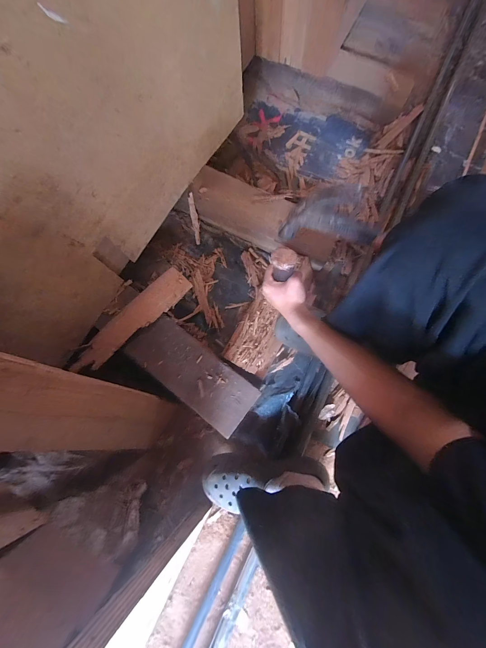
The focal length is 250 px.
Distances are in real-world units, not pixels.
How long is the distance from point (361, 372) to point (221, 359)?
0.29m

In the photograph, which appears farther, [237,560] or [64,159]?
[237,560]

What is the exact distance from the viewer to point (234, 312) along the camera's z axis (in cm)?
63.6

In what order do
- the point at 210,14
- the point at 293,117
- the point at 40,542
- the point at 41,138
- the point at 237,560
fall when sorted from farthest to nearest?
the point at 293,117 > the point at 237,560 > the point at 210,14 > the point at 40,542 > the point at 41,138

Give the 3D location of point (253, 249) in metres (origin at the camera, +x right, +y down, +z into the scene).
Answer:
(0.027, -0.198, 0.668)

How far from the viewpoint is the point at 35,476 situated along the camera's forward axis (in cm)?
50.9

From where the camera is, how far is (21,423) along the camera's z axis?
0.33m

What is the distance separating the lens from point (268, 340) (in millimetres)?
562

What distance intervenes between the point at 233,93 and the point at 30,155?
517 mm

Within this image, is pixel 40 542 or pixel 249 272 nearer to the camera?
pixel 40 542

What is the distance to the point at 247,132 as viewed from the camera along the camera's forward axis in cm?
75.4

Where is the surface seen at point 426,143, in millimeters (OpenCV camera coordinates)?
(532, -522, 731)

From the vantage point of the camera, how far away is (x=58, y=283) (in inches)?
17.50

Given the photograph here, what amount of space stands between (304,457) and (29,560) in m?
0.48

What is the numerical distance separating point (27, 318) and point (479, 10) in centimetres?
150.9

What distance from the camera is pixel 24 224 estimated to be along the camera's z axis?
35.3 cm

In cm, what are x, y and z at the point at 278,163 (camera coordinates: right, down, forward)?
(10.6, -47.3, 74.3)

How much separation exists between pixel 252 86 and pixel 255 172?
26.6 centimetres

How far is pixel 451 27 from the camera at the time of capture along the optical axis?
0.81 meters

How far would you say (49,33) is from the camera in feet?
0.94

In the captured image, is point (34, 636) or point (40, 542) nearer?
point (34, 636)

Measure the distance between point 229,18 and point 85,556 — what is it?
1.02m

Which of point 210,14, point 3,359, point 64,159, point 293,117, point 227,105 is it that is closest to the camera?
point 3,359
